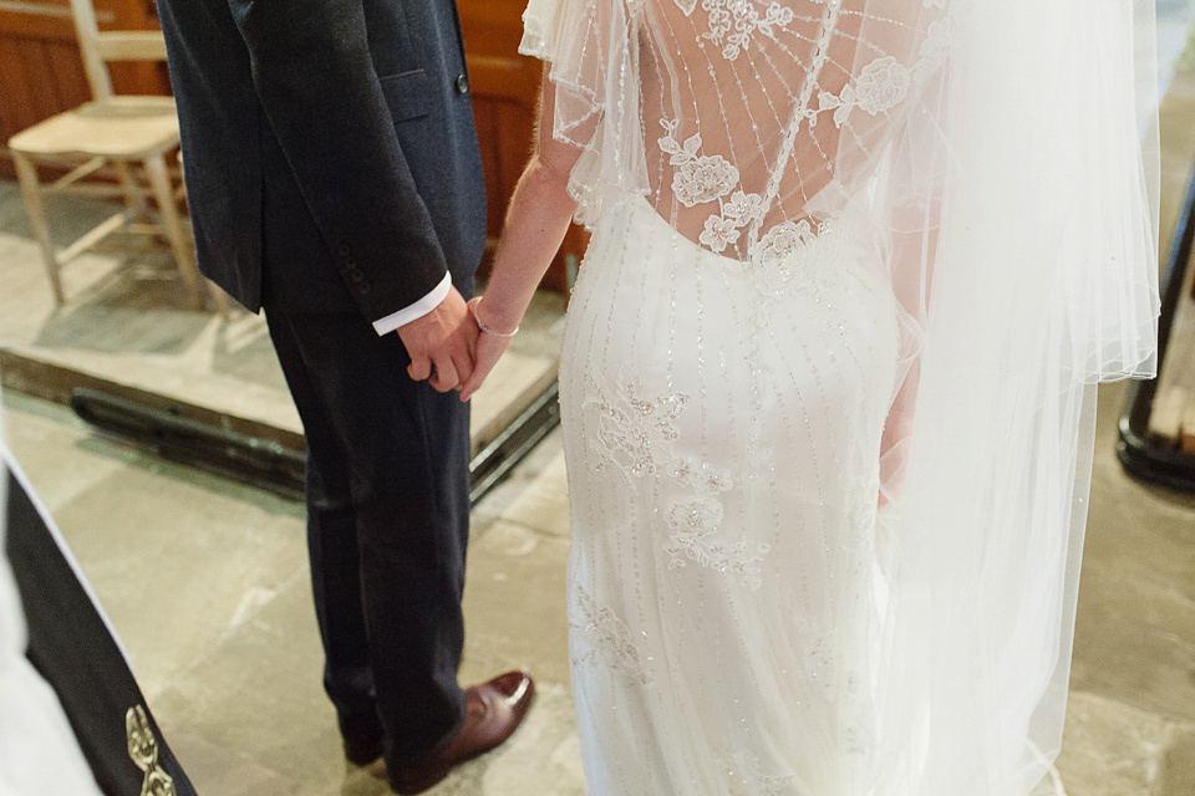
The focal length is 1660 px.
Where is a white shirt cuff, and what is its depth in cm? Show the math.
Location: (415, 309)
Opposite edges: (377, 332), (451, 285)
Size in pixels = sqrt((451 - 377)^2 + (332 - 285)^2) = 88 px
Physical size ≈ 10.2 cm
Distance from the camera = focal length * physical size / size in pixels = 1660 * 10.2 / 88 = 192.4 cm
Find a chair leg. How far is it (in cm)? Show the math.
Location: (174, 228)
Opposite edges: (152, 156), (201, 309)
Size in pixels = sqrt((201 - 152)^2 + (309 - 156)^2) = 161 px
Physical size ≈ 36.0 cm
Distance from the camera = focal length * physical size / size in pixels = 1660 * 36.0 / 161 = 371.2 cm
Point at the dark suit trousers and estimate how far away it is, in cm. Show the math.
Location: (382, 526)
Opposite edges: (349, 314), (416, 758)
Size in pixels = sqrt((416 - 349)^2 + (758 - 314)^2) = 449 px
Physical size ≈ 58.5 cm
Distance from the camera = focal length * physical size / size in pixels = 1660 * 58.5 / 449 = 216.3 cm
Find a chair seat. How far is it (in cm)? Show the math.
Location: (105, 129)
Opposite edges: (9, 142), (177, 121)
Size in pixels = sqrt((177 - 9)^2 + (142 - 121)^2) = 169 px
Physical size ≈ 37.8 cm
Distance from the camera = focal length * physical size / size in pixels = 1660 * 37.8 / 169 = 371.3 cm
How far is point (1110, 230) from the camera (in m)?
1.769
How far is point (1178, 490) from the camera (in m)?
2.956
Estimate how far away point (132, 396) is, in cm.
340.1
